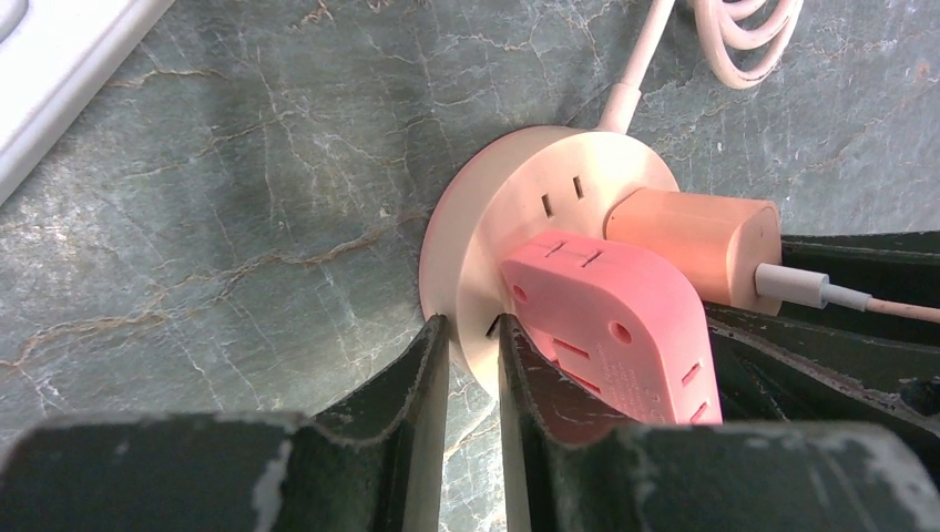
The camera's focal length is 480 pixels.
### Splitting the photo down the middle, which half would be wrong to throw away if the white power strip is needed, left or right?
left

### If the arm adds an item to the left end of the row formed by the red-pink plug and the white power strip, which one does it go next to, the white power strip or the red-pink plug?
the white power strip

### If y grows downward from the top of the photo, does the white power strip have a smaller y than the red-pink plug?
yes

